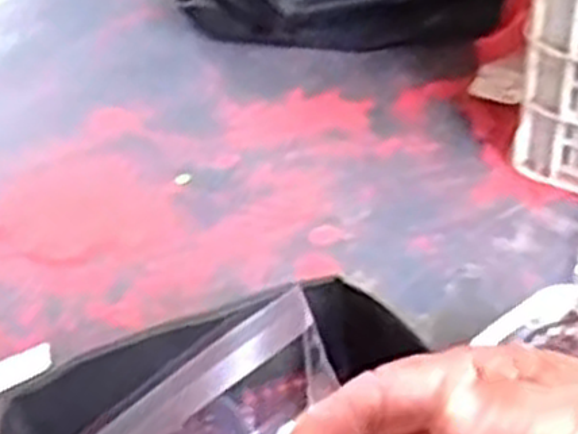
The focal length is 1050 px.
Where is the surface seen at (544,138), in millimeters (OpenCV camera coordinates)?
(284, -87, 1150)

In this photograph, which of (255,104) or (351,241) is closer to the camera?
(351,241)

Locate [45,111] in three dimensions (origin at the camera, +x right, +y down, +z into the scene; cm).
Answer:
(-31.9, -13.8, 139.4)

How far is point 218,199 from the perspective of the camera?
1.230m

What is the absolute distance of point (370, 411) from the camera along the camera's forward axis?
12.89 inches

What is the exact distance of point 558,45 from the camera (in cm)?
105.0

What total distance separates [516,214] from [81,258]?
485 mm

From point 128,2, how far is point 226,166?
14.84 inches

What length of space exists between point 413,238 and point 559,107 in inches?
8.28

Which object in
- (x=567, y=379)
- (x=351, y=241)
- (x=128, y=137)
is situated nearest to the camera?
(x=567, y=379)

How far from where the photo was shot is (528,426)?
0.299 meters

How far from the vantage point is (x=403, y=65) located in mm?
1398

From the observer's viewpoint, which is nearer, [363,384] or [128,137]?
[363,384]

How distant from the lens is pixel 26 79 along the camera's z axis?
4.699 ft

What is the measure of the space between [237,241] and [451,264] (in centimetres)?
23.9

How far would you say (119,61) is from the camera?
1429 mm

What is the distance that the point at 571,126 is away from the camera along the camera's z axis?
1112 millimetres

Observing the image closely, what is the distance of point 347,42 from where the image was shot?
1389mm

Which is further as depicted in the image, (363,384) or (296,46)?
(296,46)

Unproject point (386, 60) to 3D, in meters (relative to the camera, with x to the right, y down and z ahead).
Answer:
(0.131, -0.209, 1.397)

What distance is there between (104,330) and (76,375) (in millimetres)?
232

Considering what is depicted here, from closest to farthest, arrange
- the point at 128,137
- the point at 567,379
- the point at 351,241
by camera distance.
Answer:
the point at 567,379 → the point at 351,241 → the point at 128,137

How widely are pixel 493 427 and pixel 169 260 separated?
889 millimetres
